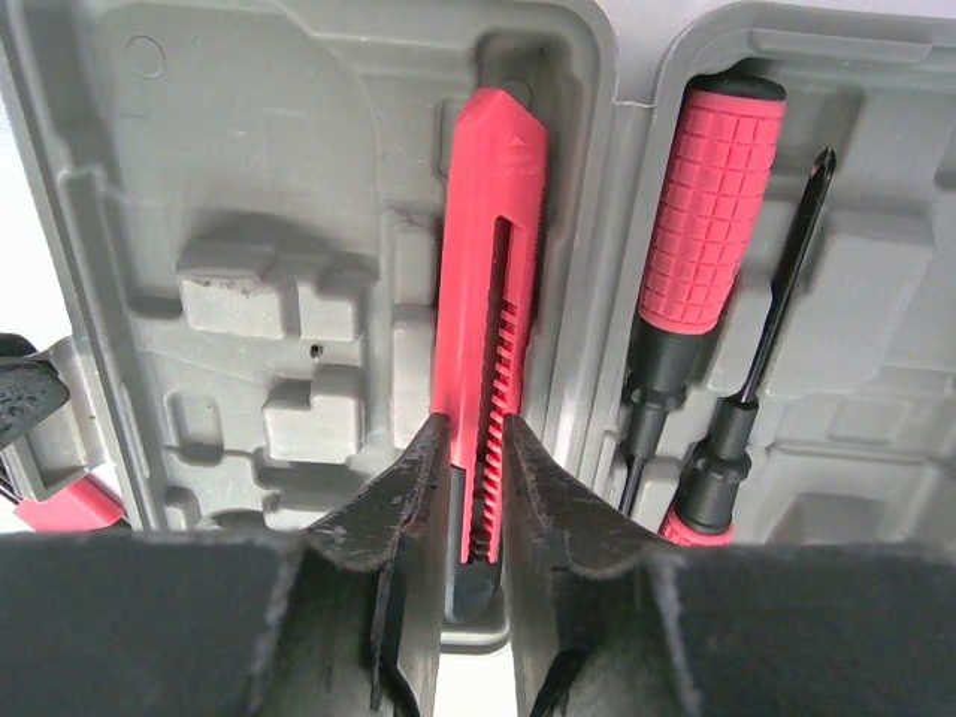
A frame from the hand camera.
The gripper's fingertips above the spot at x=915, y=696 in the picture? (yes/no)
Yes
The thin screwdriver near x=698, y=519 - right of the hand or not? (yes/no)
Yes
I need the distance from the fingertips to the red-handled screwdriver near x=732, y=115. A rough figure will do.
4 inches
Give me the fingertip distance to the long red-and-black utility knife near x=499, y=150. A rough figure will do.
3 inches
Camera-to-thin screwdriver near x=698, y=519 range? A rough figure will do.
7 inches
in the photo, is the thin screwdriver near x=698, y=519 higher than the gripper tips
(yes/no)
No
